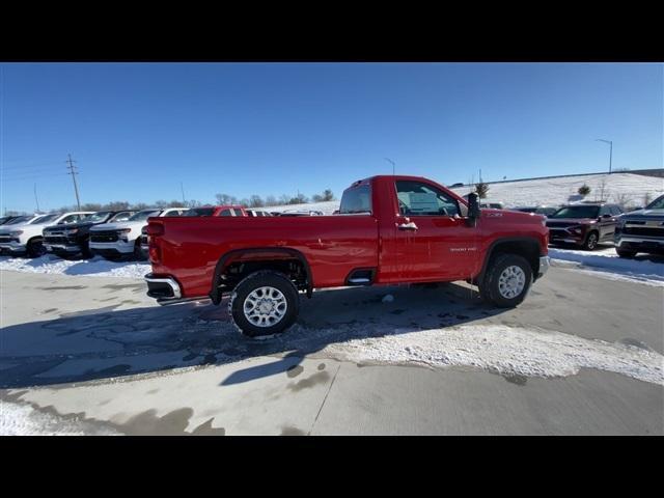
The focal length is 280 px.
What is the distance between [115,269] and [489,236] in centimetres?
1002

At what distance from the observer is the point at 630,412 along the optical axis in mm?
2221

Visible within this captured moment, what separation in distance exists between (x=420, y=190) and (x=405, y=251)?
0.98 m

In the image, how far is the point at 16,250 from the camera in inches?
447

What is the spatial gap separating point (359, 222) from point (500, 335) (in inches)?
89.6

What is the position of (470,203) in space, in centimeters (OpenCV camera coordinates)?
(197, -64, 404)

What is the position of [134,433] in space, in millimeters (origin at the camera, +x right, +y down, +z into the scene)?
(-1470, 1370, 2119)

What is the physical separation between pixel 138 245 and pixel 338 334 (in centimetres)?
856

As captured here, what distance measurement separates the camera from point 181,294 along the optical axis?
3426mm

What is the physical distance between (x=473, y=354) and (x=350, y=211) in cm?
268

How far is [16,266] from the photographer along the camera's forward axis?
33.4 feet

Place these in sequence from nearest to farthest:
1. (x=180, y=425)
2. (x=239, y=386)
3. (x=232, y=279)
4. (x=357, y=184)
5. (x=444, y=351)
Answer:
(x=180, y=425) → (x=239, y=386) → (x=444, y=351) → (x=232, y=279) → (x=357, y=184)

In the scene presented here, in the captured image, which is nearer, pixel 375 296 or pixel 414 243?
pixel 414 243

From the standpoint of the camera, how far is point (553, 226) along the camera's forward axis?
11.1 metres

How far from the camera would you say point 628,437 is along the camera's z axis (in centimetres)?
201

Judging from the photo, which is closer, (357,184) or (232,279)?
(232,279)

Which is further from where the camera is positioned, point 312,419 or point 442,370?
point 442,370

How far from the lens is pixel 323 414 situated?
7.43 ft

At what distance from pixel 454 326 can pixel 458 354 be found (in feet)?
2.65

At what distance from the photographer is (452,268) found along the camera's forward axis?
14.0ft

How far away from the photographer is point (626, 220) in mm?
7840

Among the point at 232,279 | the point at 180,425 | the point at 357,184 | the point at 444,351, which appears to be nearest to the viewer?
the point at 180,425

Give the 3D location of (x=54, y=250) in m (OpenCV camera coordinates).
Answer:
(-10.23, 0.06, 10.50)
